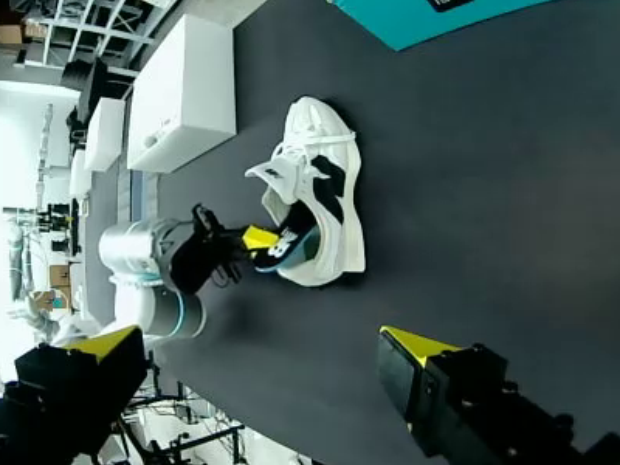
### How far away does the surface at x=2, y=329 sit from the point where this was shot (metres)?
2.803 m

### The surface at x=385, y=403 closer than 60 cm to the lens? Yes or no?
Yes

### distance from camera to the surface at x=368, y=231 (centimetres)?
46.5 cm

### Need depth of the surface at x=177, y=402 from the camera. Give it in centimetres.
191.7 cm

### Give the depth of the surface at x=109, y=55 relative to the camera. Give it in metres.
3.793 m

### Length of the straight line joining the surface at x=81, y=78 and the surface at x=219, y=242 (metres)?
4.596 m

